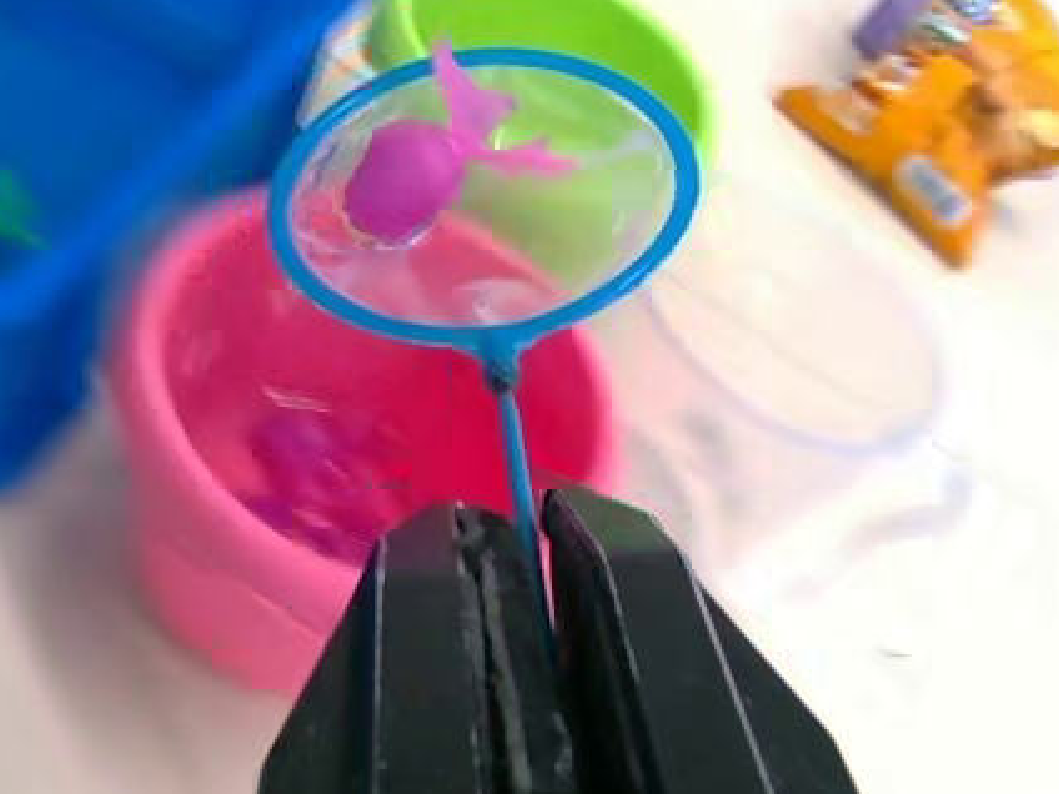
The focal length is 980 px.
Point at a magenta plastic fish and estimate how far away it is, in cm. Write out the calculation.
Position in the image: (405, 181)
Edges: (390, 241), (511, 98)
Apparent size = sqrt((511 - 390)**2 + (241 - 98)**2) = 187 px
Actual size ~ 3.7 cm
Distance from the camera = focal length * actual size / apparent size = 980 * 3.7 / 187 = 19.4 cm
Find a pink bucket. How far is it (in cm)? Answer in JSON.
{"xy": [278, 593], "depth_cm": 19.6}
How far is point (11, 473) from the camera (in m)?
0.266
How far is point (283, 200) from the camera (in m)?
0.186
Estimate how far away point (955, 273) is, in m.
0.533
